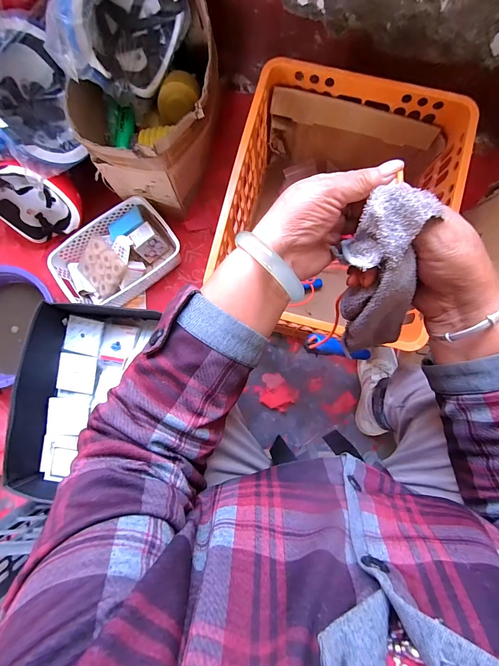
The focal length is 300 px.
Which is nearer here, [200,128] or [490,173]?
[200,128]

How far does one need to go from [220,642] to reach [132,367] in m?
0.18

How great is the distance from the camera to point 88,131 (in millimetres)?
635

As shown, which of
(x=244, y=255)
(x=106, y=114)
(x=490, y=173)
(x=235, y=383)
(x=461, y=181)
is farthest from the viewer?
(x=490, y=173)

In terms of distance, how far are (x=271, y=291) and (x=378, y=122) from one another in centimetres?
58.9

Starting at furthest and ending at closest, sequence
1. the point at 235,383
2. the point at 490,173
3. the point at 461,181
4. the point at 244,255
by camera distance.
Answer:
the point at 490,173
the point at 461,181
the point at 235,383
the point at 244,255

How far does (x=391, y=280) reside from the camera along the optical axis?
0.23m

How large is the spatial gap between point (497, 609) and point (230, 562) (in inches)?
5.96

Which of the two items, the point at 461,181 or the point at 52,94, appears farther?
the point at 52,94

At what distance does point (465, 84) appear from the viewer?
27.94 inches

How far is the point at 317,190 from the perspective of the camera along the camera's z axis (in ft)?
0.72

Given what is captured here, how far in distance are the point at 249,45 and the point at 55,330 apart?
2.702ft

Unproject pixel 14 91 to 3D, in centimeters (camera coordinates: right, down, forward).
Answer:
(-50.5, -51.7, 64.0)

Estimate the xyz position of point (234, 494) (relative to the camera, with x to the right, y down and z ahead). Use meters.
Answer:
(-0.013, 0.143, 0.264)

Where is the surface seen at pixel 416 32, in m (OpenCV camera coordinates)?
(0.350, -0.629, 0.625)

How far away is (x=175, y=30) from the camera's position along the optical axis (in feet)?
1.98

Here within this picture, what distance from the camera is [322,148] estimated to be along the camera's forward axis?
0.72 meters

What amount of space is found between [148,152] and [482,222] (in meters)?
0.67

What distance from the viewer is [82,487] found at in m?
0.21

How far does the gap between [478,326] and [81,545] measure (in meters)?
0.31

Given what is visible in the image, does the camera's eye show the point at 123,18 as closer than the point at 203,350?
No

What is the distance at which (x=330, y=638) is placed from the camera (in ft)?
0.43

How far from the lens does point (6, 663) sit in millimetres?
131
